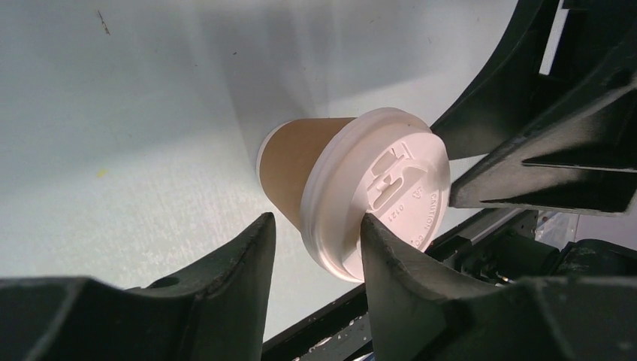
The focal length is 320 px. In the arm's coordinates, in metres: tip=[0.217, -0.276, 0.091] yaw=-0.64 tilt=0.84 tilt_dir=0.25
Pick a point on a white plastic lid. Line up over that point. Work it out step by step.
White plastic lid: at (378, 174)
Spot straight below the gripper: (316, 220)
Error right in the picture ≈ 0.020 m
Error up in the picture ≈ 0.023 m
Picture right, in the arm's axes = (cos(yaw), sin(yaw)) = (cos(-0.64), sin(-0.64)) = (0.802, -0.597)
Picture up, in the arm's axes = (-sin(yaw), cos(yaw)) = (0.597, 0.802)
Move = error right × picture right + error up × picture up = 0.020 × (0.802, -0.597) + 0.023 × (0.597, 0.802) = (0.030, 0.007) m
Target = tip + move = (0.217, -0.276) + (0.030, 0.007) = (0.247, -0.269) m
Length of the move = √(0.030² + 0.007²) = 0.031 m
Lined up before the move (within 0.02 m)? 0.031 ≥ 0.02, so no
